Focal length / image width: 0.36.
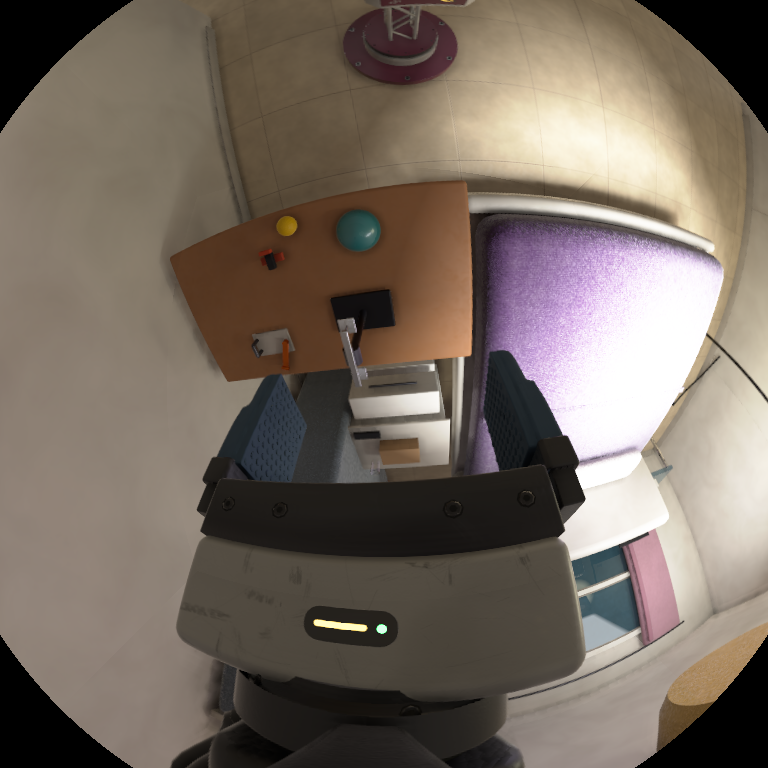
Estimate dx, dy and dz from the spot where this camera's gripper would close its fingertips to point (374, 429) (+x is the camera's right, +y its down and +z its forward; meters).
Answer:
(-0.053, 0.245, 1.369)

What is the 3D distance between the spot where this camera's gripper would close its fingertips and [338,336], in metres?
0.77

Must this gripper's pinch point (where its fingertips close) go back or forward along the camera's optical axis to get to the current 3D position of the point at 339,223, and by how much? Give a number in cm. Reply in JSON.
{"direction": "forward", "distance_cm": 48.9}

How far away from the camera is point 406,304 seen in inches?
31.06

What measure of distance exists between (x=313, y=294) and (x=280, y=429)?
2.418 ft

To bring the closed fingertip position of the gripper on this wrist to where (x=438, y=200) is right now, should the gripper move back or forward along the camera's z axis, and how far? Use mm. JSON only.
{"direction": "forward", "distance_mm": 458}

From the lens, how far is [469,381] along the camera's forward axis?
5.003 ft

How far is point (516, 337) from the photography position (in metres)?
1.01

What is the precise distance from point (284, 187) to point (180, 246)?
2.242ft

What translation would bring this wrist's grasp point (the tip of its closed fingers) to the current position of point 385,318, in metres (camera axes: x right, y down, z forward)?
(0.003, -0.199, 0.674)

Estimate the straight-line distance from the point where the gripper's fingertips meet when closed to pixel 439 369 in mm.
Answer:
1815

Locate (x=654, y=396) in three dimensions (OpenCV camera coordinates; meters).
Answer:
(1.739, 0.080, 1.169)

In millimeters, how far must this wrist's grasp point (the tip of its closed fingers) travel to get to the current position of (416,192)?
667

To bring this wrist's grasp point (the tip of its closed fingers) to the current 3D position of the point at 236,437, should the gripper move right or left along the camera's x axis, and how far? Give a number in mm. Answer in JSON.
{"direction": "left", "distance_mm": 58}

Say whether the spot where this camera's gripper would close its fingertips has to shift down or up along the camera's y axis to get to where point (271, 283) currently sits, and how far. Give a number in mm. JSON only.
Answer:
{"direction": "up", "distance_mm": 308}

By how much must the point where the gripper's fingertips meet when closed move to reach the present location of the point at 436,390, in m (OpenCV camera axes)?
(0.269, 0.029, 1.274)

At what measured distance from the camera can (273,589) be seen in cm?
4.6

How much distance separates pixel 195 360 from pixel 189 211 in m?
0.65

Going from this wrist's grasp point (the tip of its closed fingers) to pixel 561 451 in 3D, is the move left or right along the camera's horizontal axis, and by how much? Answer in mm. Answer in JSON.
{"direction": "right", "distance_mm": 50}

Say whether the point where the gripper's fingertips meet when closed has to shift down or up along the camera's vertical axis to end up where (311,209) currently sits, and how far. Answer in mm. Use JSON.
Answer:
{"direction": "up", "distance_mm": 465}
